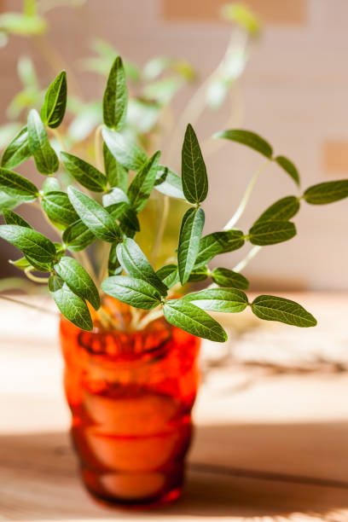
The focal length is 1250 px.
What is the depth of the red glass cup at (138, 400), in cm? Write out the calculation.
Edges: (159, 319), (159, 504)
Actual size: about 10.7 cm
Size in pixels = 504 - 319 = 185 px
Distance from the camera = focal length * actual size / size in pixels = 1250 * 10.7 / 185 = 72.3 cm
